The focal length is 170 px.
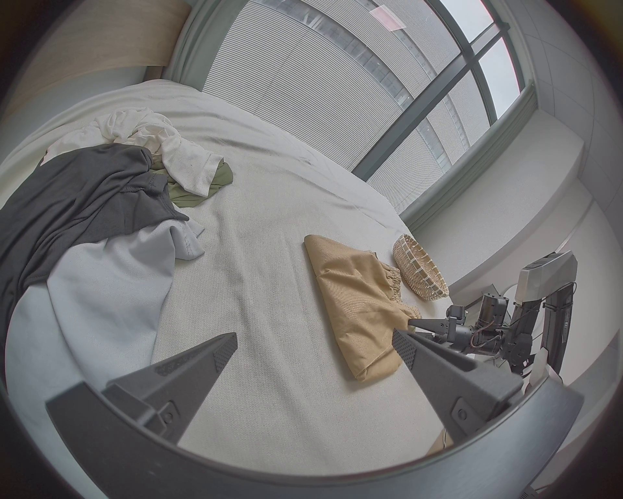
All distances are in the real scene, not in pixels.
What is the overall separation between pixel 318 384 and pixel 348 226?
412 mm

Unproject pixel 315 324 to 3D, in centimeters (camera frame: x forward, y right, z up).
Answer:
(22.9, 0.8, -10.7)

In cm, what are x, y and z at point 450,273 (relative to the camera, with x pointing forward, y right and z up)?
(151.6, 154.6, -26.0)

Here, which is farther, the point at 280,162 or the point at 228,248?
the point at 280,162

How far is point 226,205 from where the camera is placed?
0.866ft

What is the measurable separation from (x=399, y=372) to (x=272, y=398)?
0.25 m

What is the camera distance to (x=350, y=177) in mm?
1044

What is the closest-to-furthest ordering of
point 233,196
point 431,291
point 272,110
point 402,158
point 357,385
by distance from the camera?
point 357,385 → point 233,196 → point 431,291 → point 272,110 → point 402,158

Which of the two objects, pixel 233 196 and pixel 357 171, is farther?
pixel 357 171

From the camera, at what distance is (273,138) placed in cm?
62.7

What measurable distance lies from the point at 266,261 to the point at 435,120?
1707mm

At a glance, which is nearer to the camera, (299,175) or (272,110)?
(299,175)

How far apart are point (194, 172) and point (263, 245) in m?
0.16

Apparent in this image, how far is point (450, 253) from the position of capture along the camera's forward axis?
1.53 m

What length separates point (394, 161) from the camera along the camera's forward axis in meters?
1.25

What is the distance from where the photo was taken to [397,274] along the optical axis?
0.36 metres

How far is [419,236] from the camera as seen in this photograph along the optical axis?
1.82m

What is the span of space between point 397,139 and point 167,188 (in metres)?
1.47

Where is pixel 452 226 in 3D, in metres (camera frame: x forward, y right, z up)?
(1.533, 1.590, 0.257)

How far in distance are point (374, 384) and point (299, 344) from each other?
146mm

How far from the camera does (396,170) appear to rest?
4.335ft

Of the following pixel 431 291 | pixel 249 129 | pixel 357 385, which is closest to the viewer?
pixel 357 385

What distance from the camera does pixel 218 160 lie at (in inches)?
10.49
